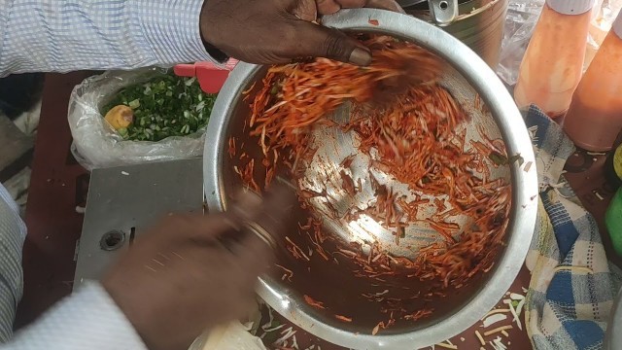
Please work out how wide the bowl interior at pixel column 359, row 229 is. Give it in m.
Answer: 0.283 m
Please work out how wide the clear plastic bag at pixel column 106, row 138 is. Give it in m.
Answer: 0.162 m
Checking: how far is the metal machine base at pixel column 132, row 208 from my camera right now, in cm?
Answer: 102.3 cm
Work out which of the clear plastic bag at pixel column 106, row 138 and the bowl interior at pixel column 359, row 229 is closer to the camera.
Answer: the bowl interior
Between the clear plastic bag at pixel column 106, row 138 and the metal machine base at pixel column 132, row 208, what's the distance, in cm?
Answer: 9.8 cm
